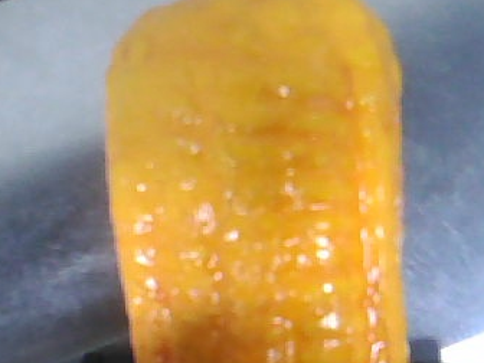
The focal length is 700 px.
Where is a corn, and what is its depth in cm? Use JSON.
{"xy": [255, 88], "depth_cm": 8.9}
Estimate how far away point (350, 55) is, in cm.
9.2
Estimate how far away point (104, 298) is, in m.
0.131
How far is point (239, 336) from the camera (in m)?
0.090
